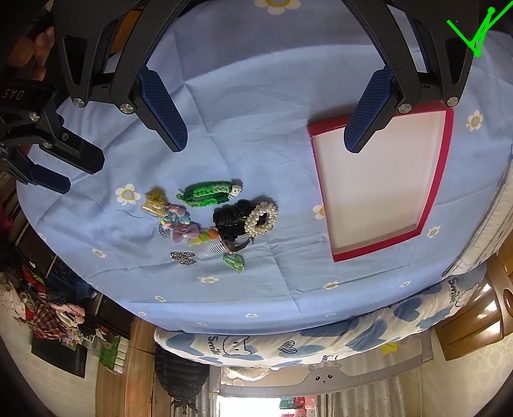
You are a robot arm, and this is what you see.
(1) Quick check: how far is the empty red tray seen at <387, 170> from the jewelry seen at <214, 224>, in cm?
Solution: 29.1 cm
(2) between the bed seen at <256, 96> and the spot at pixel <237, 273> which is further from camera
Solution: The spot at pixel <237, 273>
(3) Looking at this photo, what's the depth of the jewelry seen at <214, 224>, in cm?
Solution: 32.8 cm
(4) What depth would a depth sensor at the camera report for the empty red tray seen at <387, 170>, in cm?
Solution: 25.5 cm
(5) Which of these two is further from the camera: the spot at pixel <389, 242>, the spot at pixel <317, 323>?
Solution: The spot at pixel <317, 323>
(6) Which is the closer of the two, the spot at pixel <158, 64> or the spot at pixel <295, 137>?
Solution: The spot at pixel <158, 64>
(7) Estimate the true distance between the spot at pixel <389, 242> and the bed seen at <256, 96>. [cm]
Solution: 37.8 cm
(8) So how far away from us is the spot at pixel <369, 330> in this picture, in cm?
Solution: 68.7 cm
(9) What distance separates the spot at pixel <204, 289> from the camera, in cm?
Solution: 50.9 cm
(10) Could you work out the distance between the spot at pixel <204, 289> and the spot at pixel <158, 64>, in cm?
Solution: 53.2 cm
